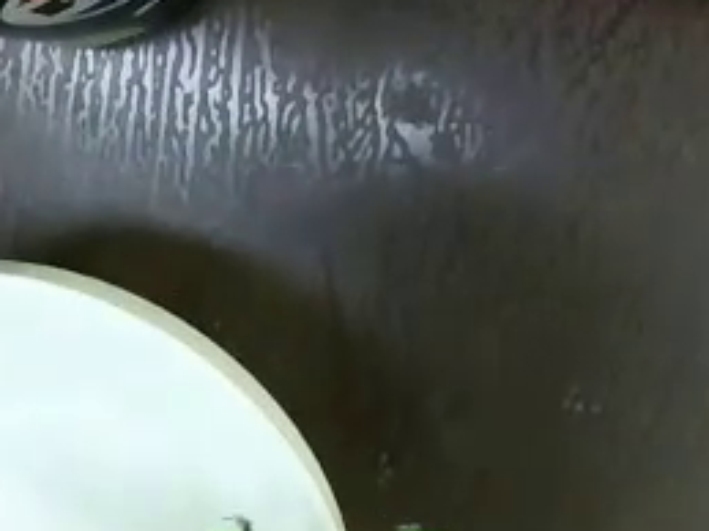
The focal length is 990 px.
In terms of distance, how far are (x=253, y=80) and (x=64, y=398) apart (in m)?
0.067

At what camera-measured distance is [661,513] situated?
0.649 feet

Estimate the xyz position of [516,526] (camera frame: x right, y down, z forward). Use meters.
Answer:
(0.033, 0.053, 0.197)

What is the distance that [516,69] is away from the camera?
0.179 m

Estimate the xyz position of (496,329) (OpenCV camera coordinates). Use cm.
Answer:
(2.7, 1.2, 18.8)

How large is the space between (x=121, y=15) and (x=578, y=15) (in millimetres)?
87

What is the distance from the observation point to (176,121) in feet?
0.586

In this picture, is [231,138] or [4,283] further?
[231,138]

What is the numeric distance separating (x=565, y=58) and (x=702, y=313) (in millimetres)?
57

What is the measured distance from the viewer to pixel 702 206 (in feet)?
0.608

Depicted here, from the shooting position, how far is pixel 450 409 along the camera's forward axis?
0.627ft

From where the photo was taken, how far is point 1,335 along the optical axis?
0.141 meters

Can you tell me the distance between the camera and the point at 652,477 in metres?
0.196

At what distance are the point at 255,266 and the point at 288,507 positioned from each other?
56 millimetres

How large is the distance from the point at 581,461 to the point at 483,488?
21mm

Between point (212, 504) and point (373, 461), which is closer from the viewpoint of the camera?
point (212, 504)

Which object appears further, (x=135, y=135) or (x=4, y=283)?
(x=135, y=135)

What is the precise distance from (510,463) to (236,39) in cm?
9.7

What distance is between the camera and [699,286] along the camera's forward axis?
18.8cm

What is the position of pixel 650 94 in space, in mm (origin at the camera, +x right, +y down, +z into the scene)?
(56, -33, 181)

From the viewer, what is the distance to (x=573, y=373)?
19.1 centimetres
